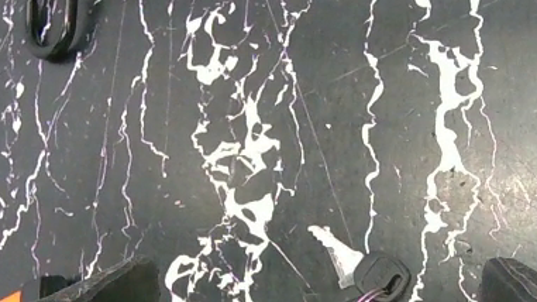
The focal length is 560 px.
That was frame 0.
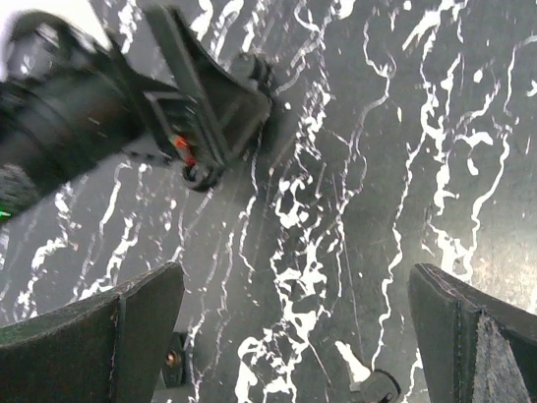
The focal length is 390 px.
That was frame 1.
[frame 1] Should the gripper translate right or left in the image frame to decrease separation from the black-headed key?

right

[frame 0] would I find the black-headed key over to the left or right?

right

